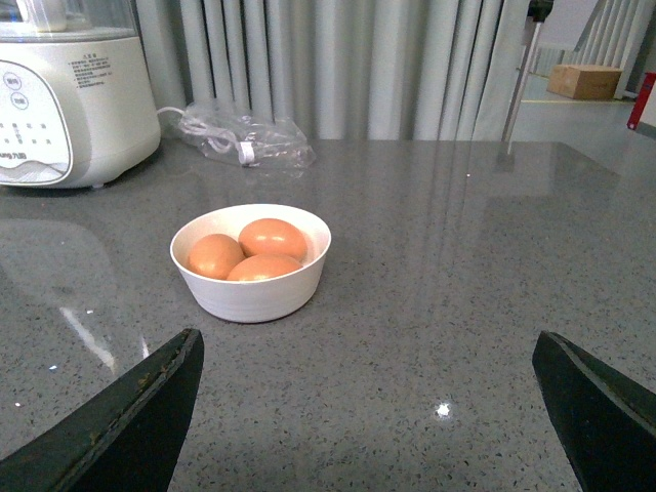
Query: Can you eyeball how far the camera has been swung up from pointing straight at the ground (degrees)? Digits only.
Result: 60
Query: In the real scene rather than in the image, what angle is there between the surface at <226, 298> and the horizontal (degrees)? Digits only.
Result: 74
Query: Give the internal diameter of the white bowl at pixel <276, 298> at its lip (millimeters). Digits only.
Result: 111
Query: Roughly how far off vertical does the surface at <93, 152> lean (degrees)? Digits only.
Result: 4
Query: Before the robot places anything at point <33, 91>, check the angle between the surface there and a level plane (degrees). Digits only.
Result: 89
